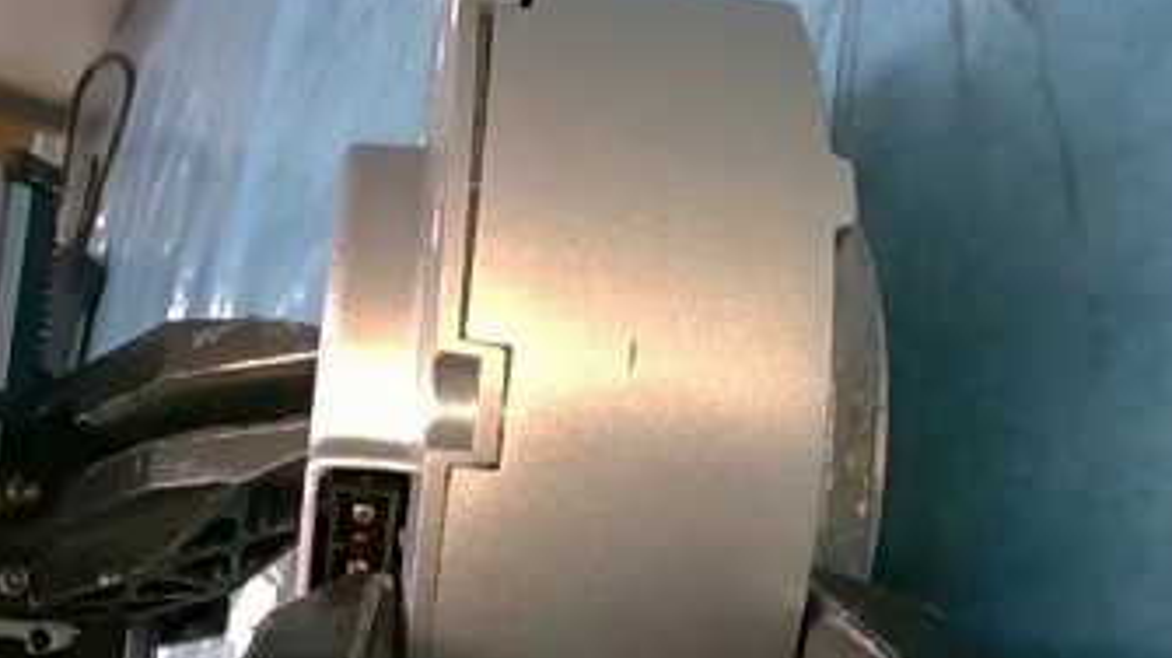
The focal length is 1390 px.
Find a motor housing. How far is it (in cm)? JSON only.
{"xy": [599, 467], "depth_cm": 9.1}
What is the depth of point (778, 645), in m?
0.09
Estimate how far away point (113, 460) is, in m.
0.19
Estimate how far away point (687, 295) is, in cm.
9.4
